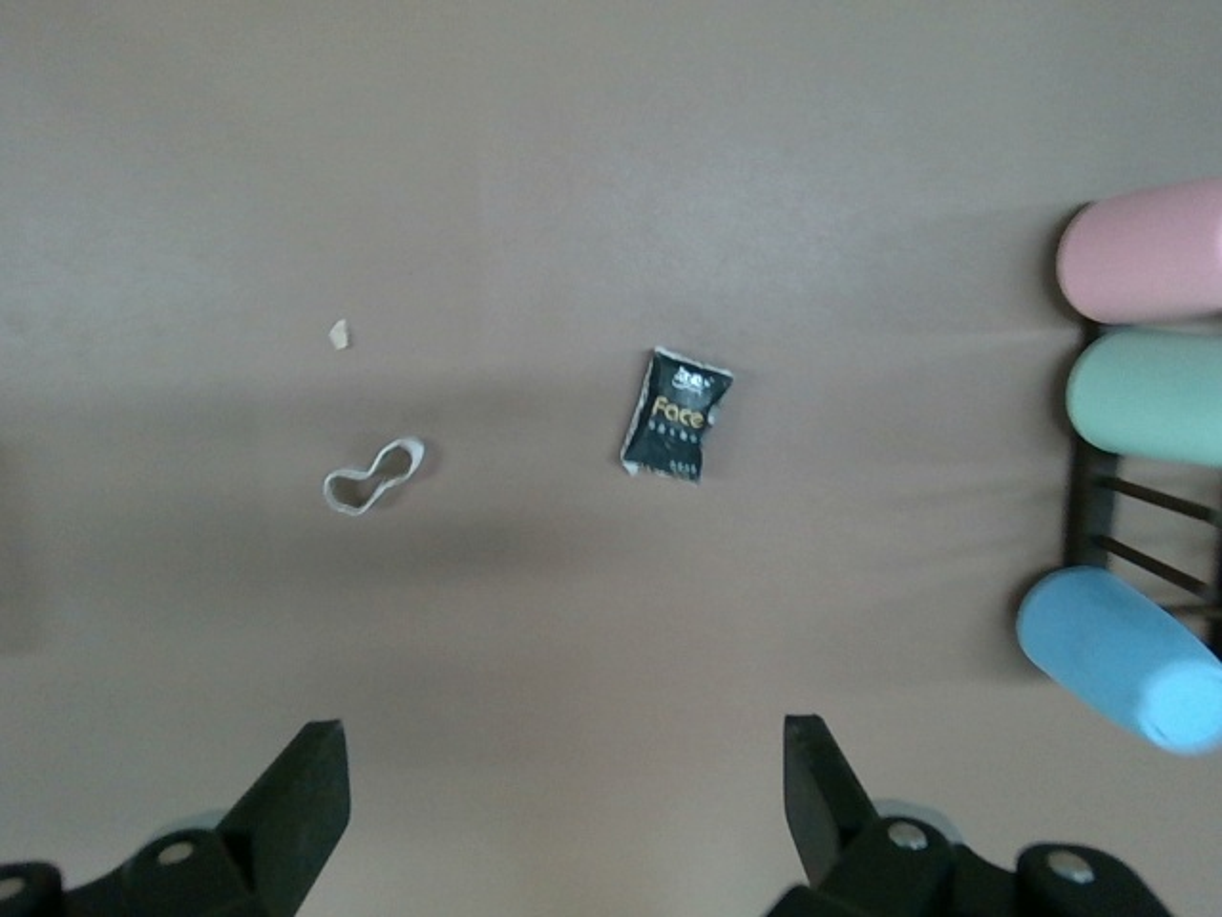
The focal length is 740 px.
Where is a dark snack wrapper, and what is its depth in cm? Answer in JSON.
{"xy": [680, 390], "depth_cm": 46.7}
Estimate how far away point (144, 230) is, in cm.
45.6
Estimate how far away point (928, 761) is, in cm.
52.8
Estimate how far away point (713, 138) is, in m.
0.44
